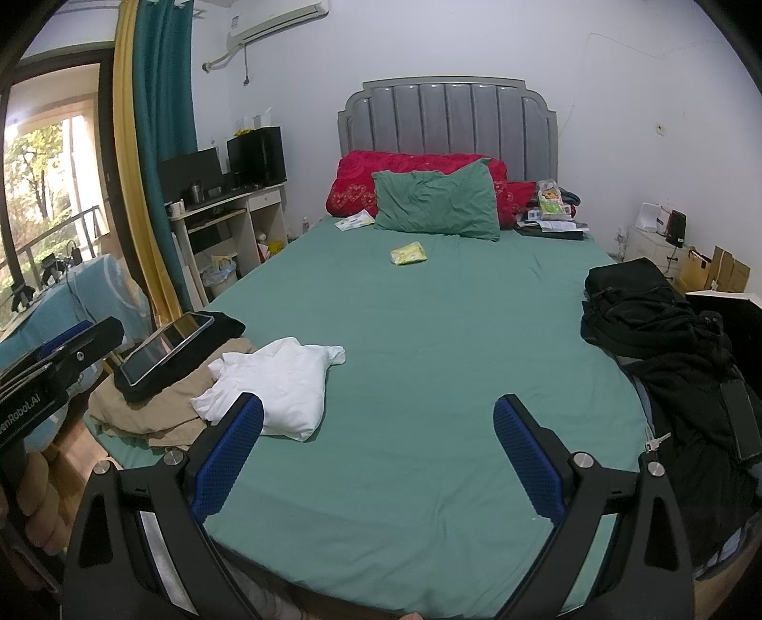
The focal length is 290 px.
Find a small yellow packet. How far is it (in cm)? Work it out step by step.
Pixel: (408, 253)
Opposite edges: (390, 259), (424, 250)
Size in the image = √((424 − 390)² + (259 − 250)²) = 35 px
True size ≈ 12.1 cm
Distance = focal length × true size ÷ size in the image = 290 × 12.1 ÷ 35 = 100.3 cm
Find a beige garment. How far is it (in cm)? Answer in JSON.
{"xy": [153, 410], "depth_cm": 38.0}
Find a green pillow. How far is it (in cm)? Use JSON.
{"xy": [436, 201], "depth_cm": 120.4}
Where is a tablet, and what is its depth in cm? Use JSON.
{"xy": [167, 341], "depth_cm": 52.4}
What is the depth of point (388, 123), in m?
1.585
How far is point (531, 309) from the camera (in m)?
0.671
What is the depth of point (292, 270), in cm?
100.8
